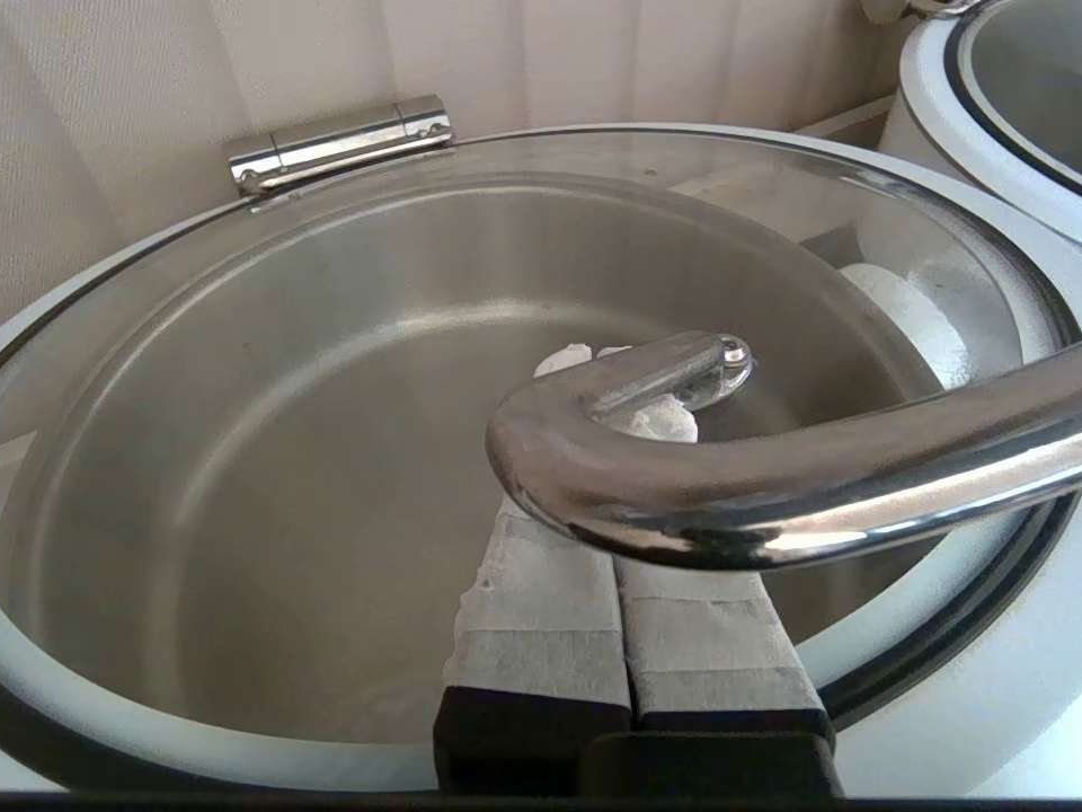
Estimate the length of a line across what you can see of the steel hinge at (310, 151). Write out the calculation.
Real span ≈ 11.4 cm
Edge pixels: (227, 172), (448, 118)
Span in pixels = √((448 − 227)² + (172 − 118)²) = 228 px
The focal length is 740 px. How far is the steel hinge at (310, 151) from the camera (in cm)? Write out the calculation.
Distance = focal length × real span / span in pixels = 740 × 11.4 / 228 = 37.0 cm
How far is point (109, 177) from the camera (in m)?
0.348
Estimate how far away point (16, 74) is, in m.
0.306
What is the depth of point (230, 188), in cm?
37.8
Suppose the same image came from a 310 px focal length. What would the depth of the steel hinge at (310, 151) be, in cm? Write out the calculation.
Distance = focal length × real span / span in pixels = 310 × 11.4 / 228 = 15.5 cm
